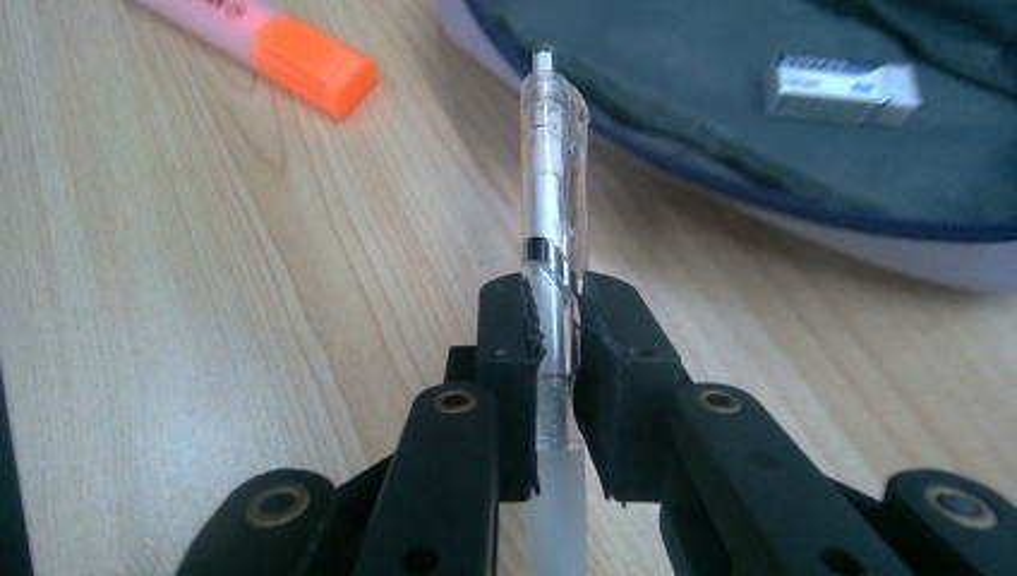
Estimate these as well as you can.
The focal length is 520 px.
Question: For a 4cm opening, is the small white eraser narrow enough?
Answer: Yes.

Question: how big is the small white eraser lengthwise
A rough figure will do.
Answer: 5cm.

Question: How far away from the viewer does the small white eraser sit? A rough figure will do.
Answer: 16cm.

